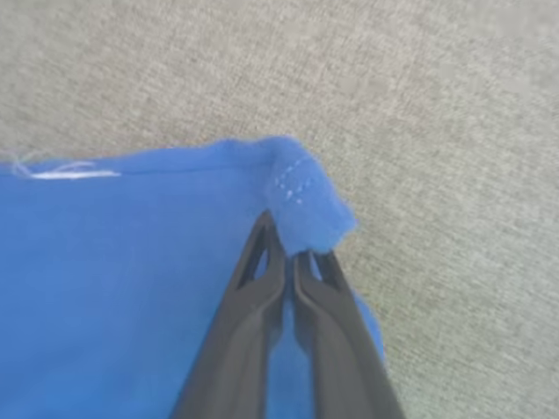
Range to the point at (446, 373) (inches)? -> ~5 in
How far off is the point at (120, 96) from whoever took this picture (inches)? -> ~5 in
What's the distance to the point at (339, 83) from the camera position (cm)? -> ~13 cm
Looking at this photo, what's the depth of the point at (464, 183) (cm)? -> ~13 cm
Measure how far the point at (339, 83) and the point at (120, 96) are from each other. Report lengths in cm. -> ~7 cm
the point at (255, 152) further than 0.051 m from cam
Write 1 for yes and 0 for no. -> 1
